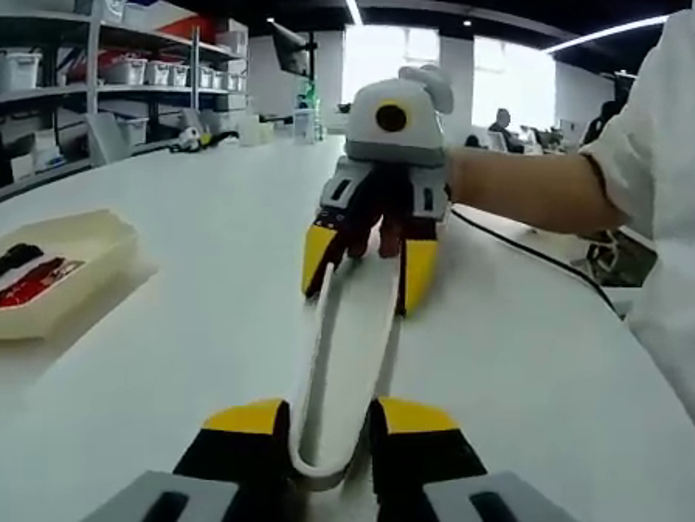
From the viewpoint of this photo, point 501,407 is 124 mm away.
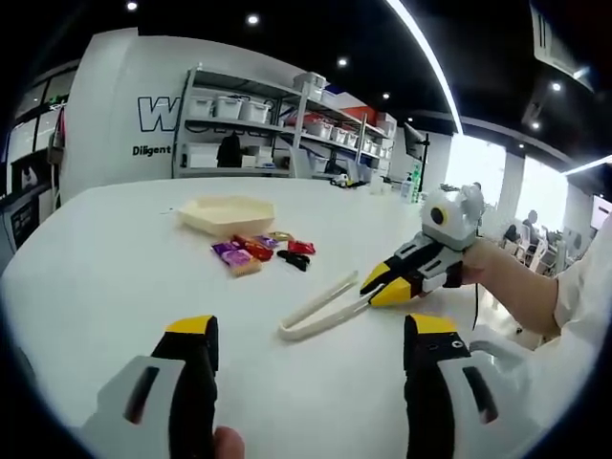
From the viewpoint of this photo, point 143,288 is 164 mm away.
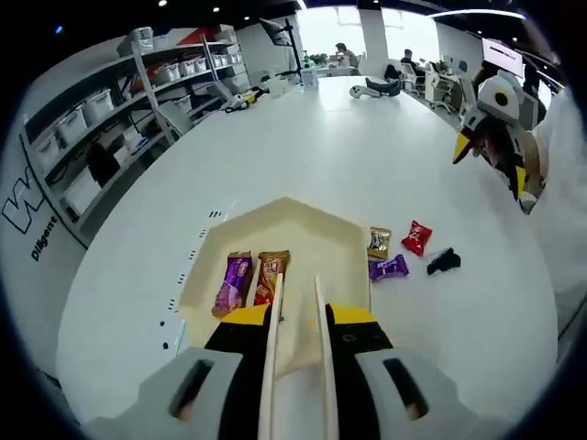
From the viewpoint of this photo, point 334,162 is 346 mm away.
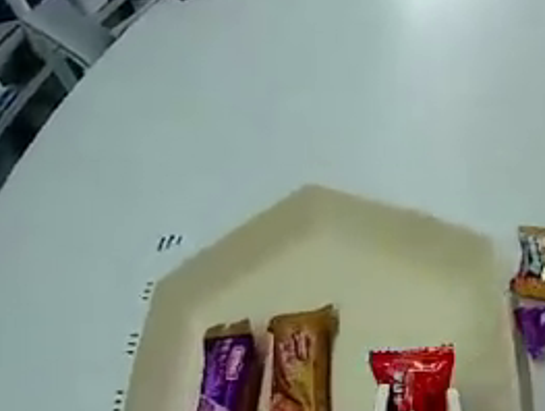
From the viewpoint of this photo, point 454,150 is 261 mm away.
